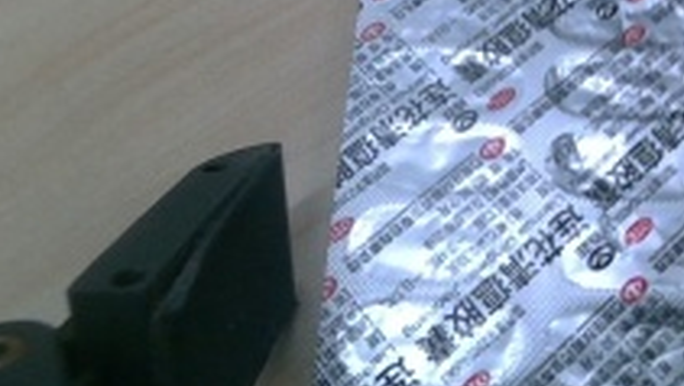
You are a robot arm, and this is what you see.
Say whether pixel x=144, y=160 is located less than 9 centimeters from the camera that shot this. no
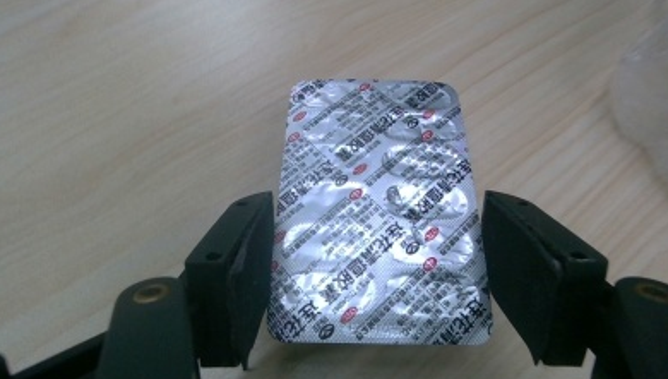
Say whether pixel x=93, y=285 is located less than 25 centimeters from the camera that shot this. yes
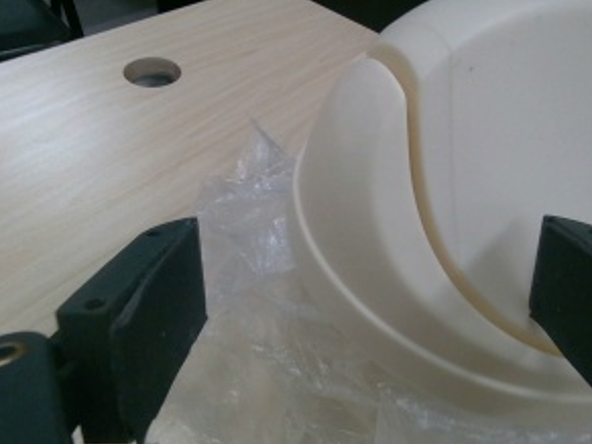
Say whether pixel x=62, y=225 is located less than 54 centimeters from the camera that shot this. yes
